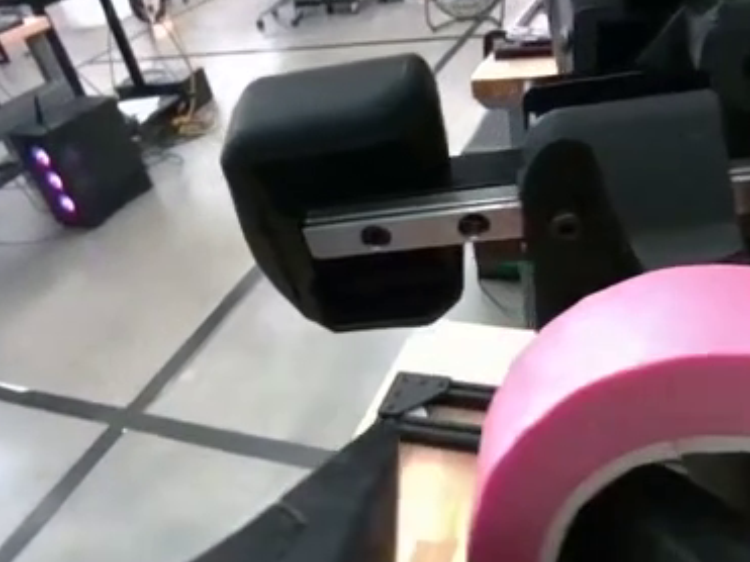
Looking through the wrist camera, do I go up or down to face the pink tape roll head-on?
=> up
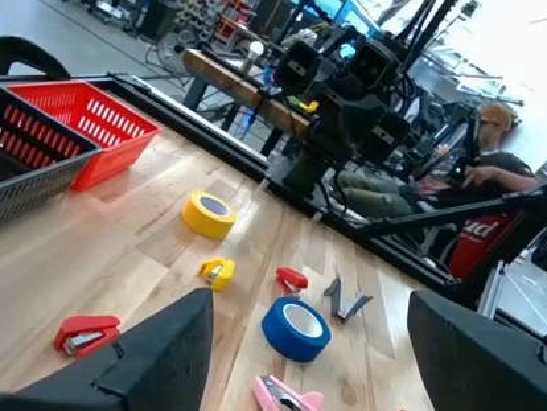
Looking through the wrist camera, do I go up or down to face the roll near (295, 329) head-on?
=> down
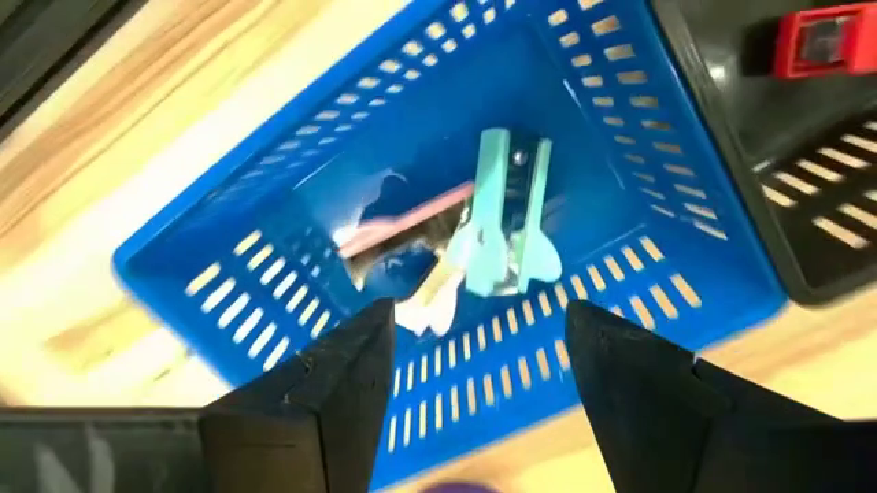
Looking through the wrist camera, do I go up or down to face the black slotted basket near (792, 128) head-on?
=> up
